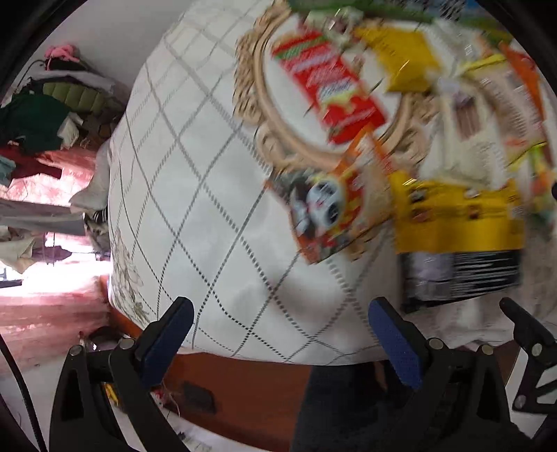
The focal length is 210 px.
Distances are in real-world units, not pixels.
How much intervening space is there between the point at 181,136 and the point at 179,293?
151 mm

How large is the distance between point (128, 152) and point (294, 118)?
0.652 ft

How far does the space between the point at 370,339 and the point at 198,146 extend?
21.8cm

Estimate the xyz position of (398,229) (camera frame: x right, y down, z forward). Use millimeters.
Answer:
(78, -4, 127)

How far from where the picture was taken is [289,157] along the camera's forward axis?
154 millimetres

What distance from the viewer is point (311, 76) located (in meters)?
0.144

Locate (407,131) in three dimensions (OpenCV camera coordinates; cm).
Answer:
(9.9, -8.1, 13.1)

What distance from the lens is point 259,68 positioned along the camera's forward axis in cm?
15.6

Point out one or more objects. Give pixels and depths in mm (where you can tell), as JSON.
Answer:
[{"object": "quilt", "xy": [195, 195], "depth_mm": 171}, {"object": "panda pack", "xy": [327, 209]}, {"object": "quilted bed cover", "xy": [216, 216], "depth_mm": 168}]

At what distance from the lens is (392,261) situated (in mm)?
135

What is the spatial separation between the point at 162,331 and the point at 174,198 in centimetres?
13.3

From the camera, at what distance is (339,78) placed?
0.456ft

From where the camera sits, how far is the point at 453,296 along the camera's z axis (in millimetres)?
112

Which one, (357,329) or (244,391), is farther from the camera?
(244,391)

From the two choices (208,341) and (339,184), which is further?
(208,341)

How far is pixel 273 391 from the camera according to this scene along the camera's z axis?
84.6 centimetres

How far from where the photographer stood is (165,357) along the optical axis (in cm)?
7.1

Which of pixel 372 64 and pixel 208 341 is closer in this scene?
pixel 372 64
